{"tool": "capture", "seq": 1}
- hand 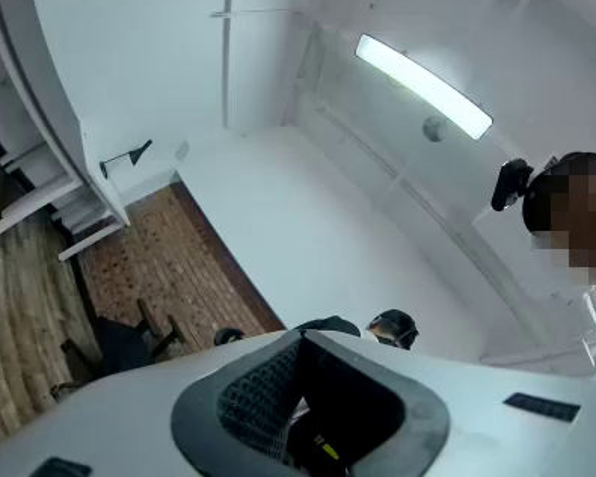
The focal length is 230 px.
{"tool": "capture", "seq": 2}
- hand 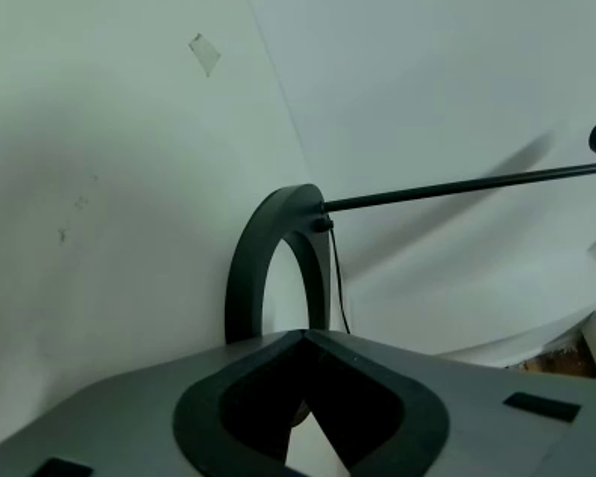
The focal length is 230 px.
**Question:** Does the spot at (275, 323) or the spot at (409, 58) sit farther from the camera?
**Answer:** The spot at (409, 58).

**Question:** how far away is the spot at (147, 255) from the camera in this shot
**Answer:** 0.2 feet.

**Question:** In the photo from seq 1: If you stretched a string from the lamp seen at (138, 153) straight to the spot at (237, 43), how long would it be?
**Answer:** 4.1 feet.

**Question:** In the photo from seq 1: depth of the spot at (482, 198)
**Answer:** 5.2 feet.

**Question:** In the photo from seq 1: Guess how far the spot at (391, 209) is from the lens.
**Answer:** 7.4 feet.

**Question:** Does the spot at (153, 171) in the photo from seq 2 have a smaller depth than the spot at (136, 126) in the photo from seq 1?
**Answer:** Yes.

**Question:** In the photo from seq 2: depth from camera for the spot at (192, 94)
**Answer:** 0.3 feet.

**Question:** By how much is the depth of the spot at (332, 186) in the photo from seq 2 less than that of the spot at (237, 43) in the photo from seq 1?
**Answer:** 3.8 feet.

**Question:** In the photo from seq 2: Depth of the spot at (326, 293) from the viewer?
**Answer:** 0.7 feet.

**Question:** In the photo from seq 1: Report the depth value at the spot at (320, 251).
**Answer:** 6.6 feet.

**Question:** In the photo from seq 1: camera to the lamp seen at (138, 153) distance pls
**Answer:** 5.2 feet.

